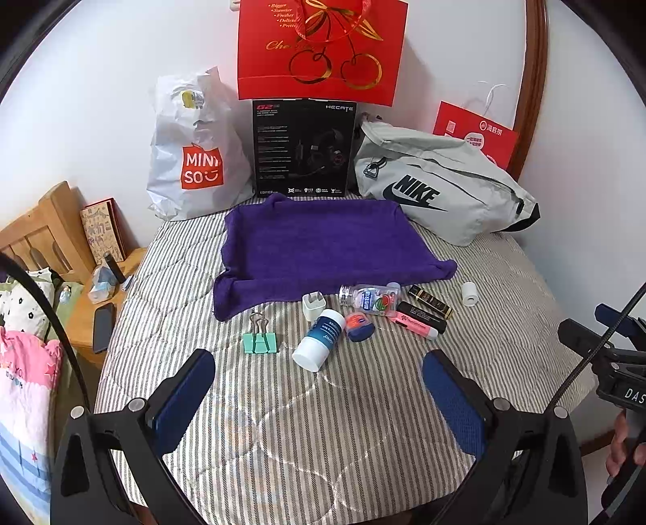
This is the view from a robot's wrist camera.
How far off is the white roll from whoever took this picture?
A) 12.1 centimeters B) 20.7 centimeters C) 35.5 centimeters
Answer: C)
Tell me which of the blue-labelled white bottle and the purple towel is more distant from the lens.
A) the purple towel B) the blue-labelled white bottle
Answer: A)
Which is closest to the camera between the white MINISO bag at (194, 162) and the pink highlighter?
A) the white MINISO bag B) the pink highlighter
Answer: B)
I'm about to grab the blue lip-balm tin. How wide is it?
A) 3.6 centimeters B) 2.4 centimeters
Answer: A)
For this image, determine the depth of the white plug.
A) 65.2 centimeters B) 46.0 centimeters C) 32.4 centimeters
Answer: C)
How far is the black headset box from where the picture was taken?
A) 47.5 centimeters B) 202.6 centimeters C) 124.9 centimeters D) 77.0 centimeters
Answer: A)
